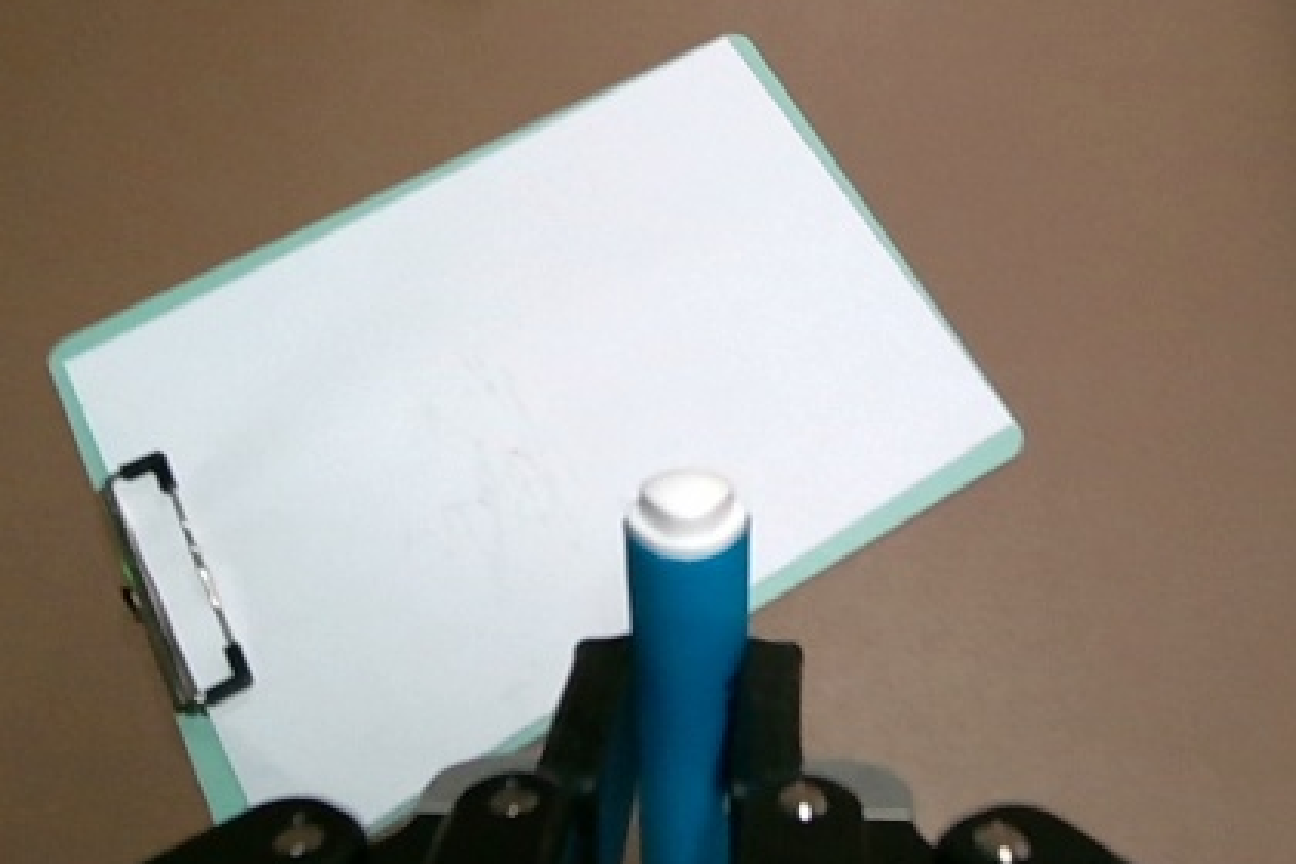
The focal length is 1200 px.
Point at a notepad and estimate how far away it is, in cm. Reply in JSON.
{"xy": [411, 405], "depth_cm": 45.1}
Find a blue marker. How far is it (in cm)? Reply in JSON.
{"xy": [686, 519], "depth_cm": 15.0}
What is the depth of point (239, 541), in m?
0.43
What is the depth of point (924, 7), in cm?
54.2
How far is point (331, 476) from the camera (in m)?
0.44
